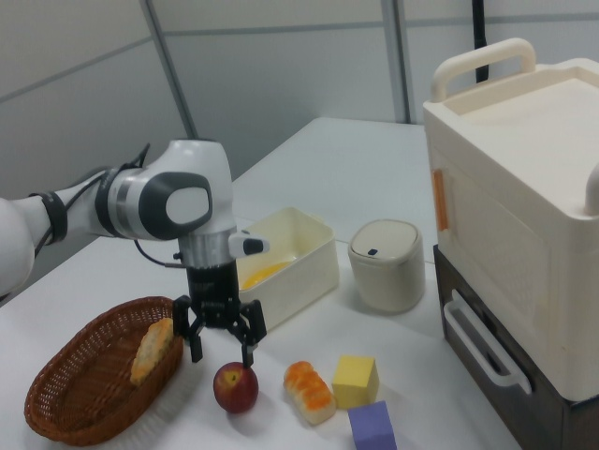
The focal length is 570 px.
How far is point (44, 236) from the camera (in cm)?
70.7
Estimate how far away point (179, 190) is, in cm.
72.4
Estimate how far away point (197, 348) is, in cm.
90.1
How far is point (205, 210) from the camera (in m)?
0.763
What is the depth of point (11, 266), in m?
0.559
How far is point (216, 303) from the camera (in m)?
0.852
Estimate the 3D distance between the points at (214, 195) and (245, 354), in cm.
24.7
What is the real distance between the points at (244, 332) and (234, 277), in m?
0.089
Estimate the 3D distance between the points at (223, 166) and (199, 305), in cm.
21.8
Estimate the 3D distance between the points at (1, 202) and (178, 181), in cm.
21.5
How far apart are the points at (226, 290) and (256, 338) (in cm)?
8.5
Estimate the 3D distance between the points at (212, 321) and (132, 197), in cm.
24.6
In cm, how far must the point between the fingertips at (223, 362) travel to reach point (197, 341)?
5.3
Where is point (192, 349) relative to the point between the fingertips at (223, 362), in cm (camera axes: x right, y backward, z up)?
-4.9, -0.3, 2.0
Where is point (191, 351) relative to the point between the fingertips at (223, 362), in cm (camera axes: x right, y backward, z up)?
-5.1, -0.5, 1.6
